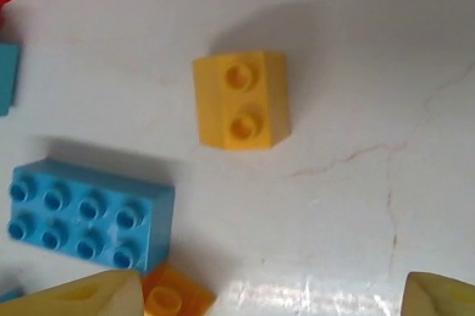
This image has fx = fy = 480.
required TCP move to reach the yellow lego at (x=239, y=87)	1.0cm left / 1.4cm up / 7.1cm forward
gripper approach offset of the blue lego at (x=77, y=211)	7.8cm
lateral correction for the blue lego at (x=77, y=211)	left
